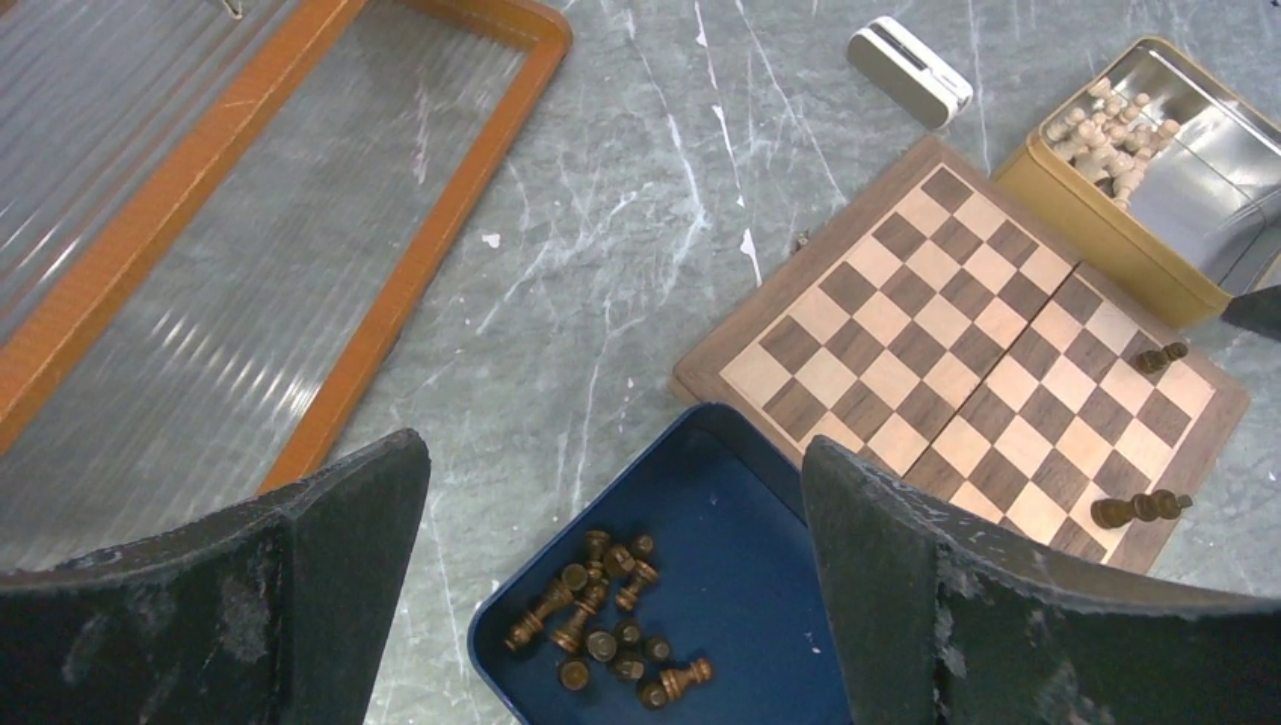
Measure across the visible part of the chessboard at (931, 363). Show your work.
True size ≈ 28.7 cm
Edge pixels: (794, 255), (1160, 544)
Size in pixels = √((1160 - 794)² + (544 - 255)²) = 466 px
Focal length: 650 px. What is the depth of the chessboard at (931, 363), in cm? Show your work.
Distance from the camera = focal length · true size / size in pixels = 650 · 28.7 / 466 = 40.0 cm
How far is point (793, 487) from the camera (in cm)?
37.0
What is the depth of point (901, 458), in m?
0.393
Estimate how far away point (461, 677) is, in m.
0.345
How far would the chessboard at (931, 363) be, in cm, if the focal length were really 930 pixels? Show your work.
Distance from the camera = focal length · true size / size in pixels = 930 · 28.7 / 466 = 57.3 cm
